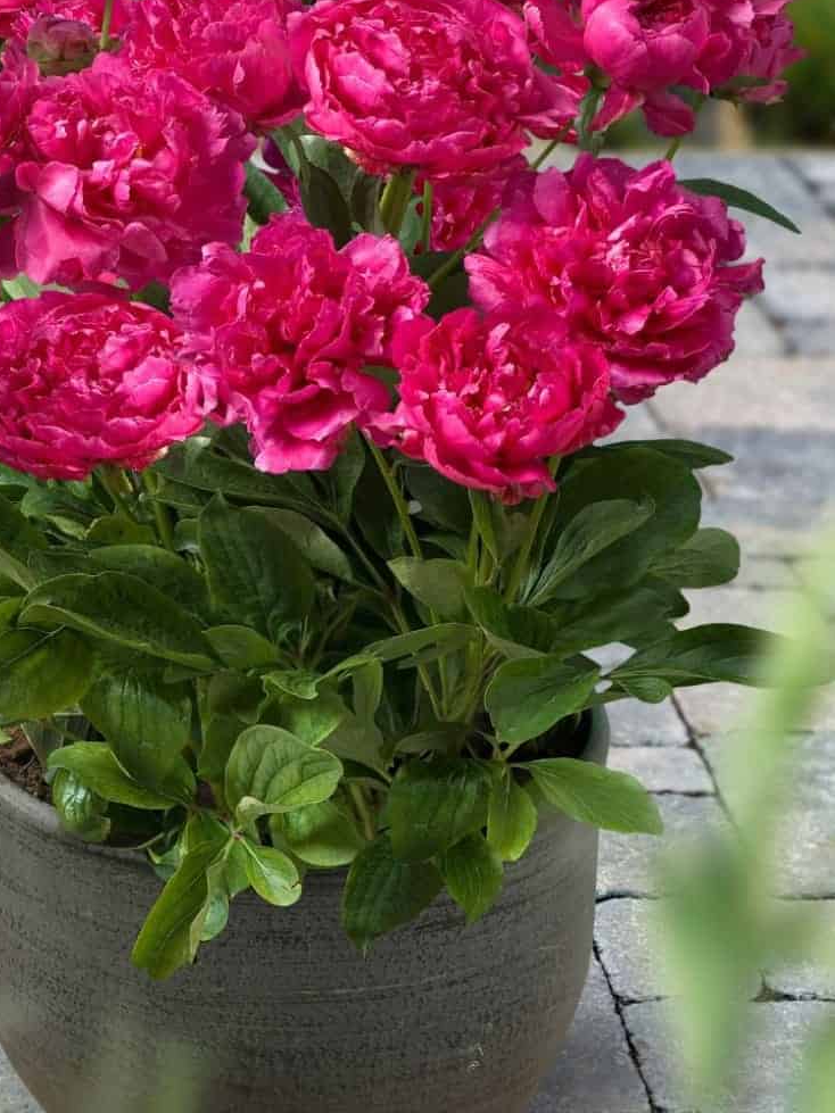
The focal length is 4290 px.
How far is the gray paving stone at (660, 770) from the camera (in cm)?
256.9
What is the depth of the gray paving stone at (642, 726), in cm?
265.6
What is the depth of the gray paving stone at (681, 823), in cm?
245.0
